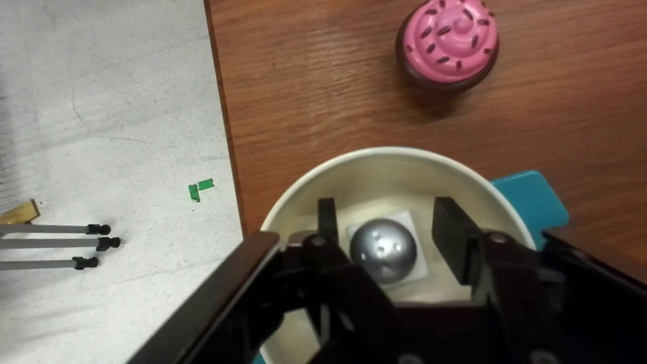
**Can you tell how far pixel (384, 190) is from the camera, in cm?**
19.2 cm

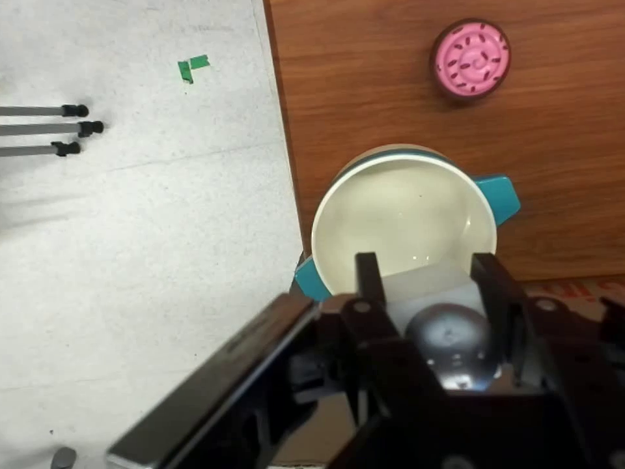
**Can you tell how far pixel (286, 285) is from the camera, in cm?**
123.2 cm

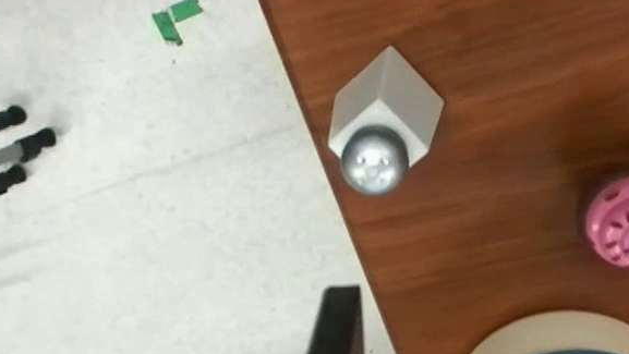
**Can you tell how far pixel (96, 306) is from the camera, in cm?**
134.6 cm

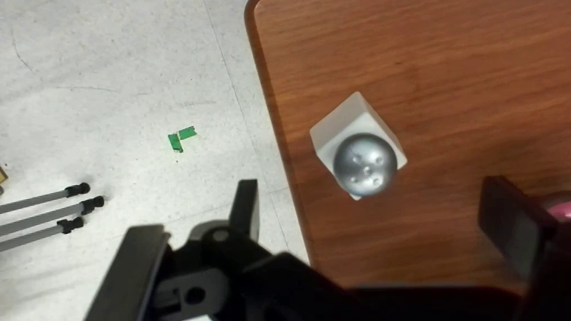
**Can you tell how far pixel (210, 10) is from the camera, in cm?**
90.9 cm

